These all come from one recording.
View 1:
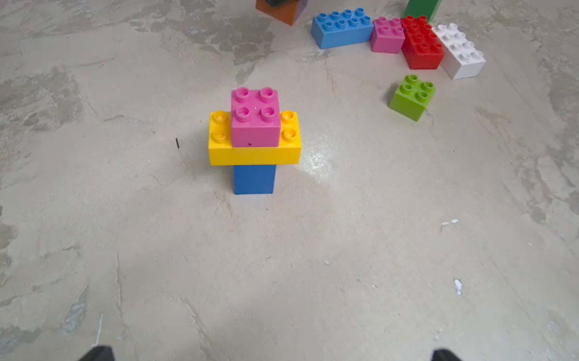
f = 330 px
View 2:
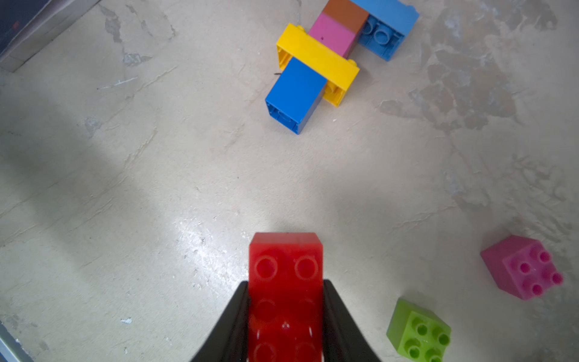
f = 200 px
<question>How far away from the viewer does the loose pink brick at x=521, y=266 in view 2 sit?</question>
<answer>15.4 cm</answer>
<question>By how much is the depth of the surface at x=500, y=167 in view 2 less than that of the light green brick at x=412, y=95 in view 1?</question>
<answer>13.8 cm</answer>
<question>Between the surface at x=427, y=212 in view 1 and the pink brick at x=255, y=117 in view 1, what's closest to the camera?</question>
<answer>the pink brick at x=255, y=117 in view 1</answer>
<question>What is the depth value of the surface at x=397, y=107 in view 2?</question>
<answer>18.3 cm</answer>
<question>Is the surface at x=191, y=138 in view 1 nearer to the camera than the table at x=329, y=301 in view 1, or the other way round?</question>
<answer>the table at x=329, y=301 in view 1</answer>
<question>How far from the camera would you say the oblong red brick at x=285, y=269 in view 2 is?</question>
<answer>8.7 cm</answer>
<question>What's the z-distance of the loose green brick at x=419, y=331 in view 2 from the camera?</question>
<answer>15.3 cm</answer>
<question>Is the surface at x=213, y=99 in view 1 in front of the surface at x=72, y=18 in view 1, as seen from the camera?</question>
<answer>yes</answer>
